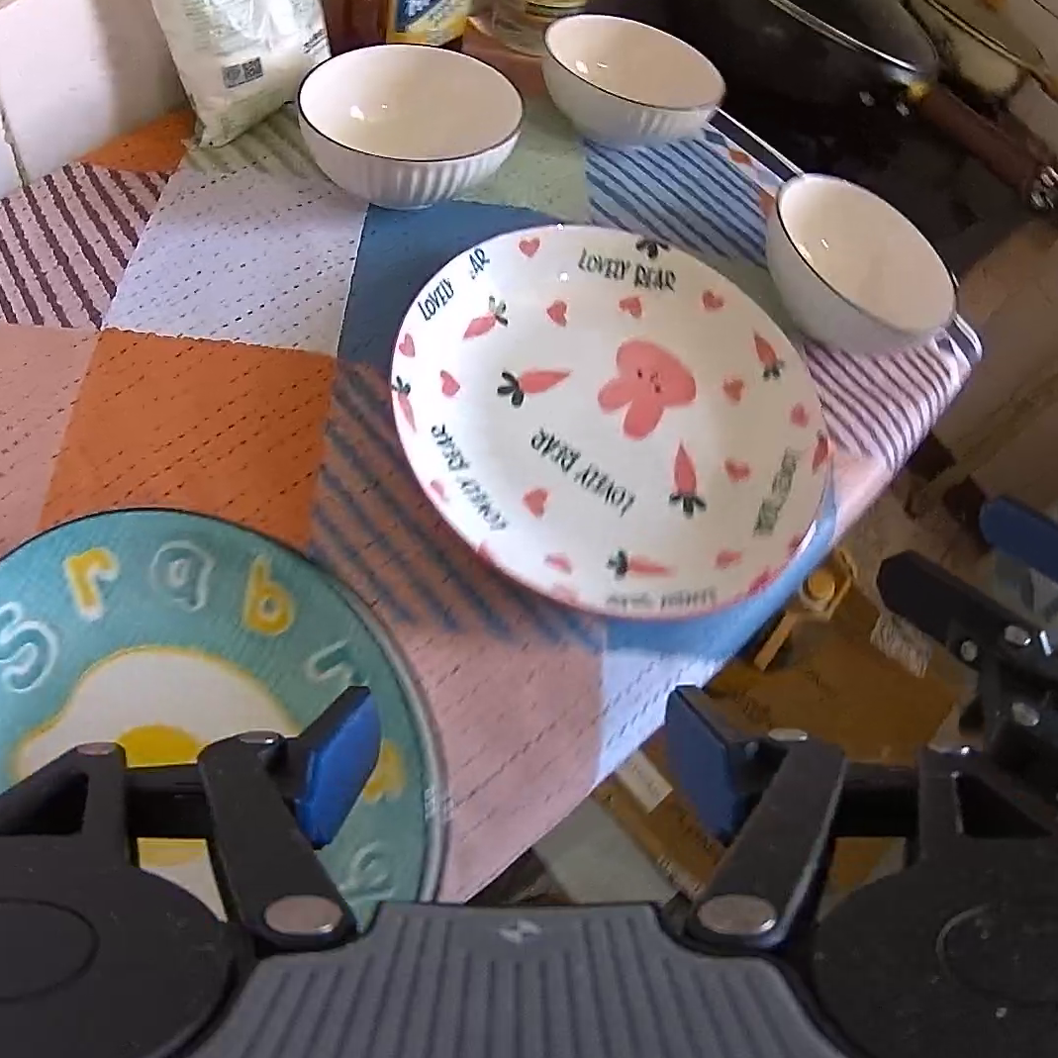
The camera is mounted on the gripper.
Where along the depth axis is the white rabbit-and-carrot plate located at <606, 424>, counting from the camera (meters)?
0.332 meters
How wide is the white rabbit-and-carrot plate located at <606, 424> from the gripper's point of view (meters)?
0.199 meters
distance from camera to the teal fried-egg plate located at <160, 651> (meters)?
0.248 meters
